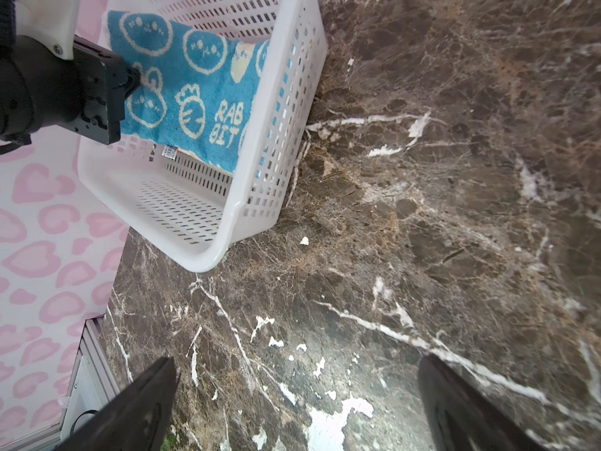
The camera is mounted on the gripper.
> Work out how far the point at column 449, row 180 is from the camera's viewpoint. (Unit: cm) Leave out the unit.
20
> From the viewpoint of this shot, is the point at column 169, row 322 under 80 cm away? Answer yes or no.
Yes
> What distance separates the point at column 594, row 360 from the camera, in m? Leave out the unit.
0.15
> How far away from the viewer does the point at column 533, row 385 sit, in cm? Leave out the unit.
16
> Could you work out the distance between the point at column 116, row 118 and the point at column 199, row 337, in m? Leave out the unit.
0.27
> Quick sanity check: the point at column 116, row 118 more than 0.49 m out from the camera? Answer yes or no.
No
